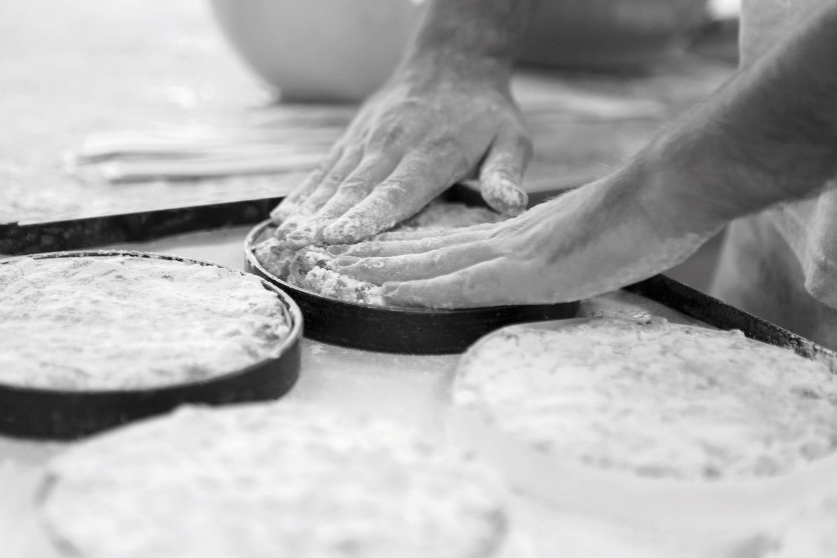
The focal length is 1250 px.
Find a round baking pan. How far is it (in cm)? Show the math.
Location: (398, 321)
Edge pixels: (247, 268), (573, 316)
Size in the image = √((573 - 247)² + (316 - 268)²) = 330 px
Actual size ≈ 19.0 cm
Depth = focal length · actual size / size in the image = 1250 · 19.0 / 330 = 72.0 cm
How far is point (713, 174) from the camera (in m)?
0.66
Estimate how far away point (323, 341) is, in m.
0.73
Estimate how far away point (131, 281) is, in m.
0.73
